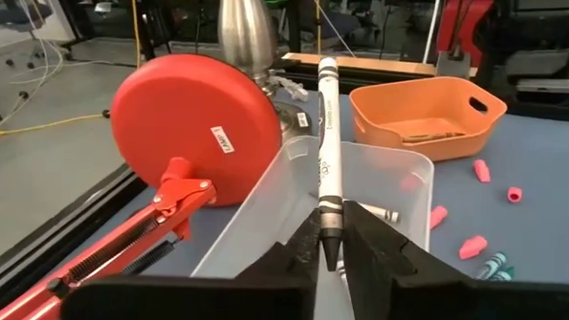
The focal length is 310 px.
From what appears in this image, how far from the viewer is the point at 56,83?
10.823 feet

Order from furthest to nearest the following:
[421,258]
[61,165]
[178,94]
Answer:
[61,165] > [178,94] > [421,258]

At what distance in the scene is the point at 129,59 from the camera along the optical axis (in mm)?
3503

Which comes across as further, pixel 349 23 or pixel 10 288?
pixel 349 23

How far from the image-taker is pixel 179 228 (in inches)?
9.07

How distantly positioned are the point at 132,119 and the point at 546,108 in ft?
1.597

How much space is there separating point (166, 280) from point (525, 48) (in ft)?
1.611

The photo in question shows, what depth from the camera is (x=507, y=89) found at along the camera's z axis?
40.8cm

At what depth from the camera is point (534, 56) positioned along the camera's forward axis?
0.377 metres

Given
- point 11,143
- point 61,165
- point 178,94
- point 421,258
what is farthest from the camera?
point 11,143

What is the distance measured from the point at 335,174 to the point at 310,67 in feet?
1.639

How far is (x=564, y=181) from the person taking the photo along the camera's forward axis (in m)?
0.302

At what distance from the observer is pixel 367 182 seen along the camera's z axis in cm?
28.7

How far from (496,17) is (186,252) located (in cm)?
44.4

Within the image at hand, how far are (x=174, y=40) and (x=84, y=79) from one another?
1.071 meters

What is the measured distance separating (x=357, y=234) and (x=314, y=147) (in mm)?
214

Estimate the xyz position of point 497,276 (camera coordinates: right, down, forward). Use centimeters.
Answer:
(15.9, 8.7, 22.3)

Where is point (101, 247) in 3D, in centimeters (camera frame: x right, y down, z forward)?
(-11.7, 5.7, 20.0)

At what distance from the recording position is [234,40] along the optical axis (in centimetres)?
30.2

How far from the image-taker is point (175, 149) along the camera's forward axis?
0.269 m

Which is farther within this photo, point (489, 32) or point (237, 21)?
point (489, 32)

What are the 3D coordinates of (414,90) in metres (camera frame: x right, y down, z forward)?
(0.165, -0.088, 0.387)

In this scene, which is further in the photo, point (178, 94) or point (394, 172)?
point (394, 172)
